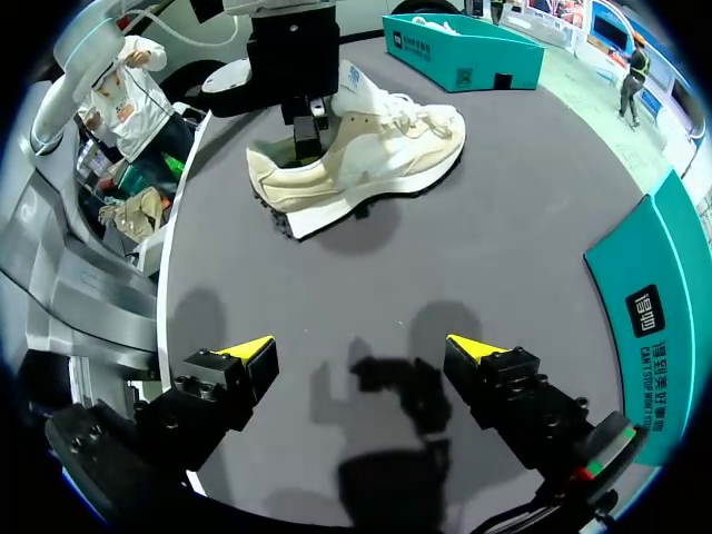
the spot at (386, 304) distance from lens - 23.6 cm.
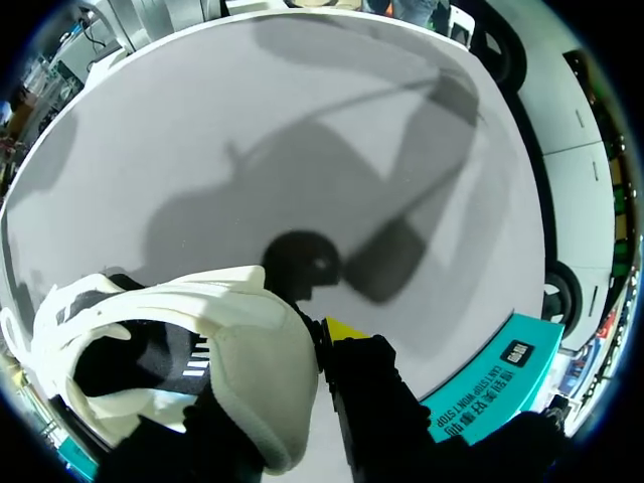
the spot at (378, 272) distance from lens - 20.0 cm.
